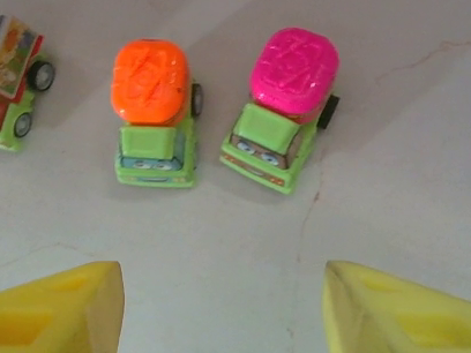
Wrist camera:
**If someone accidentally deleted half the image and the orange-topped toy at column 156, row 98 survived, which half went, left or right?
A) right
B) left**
A

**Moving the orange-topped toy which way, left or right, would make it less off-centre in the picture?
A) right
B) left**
A

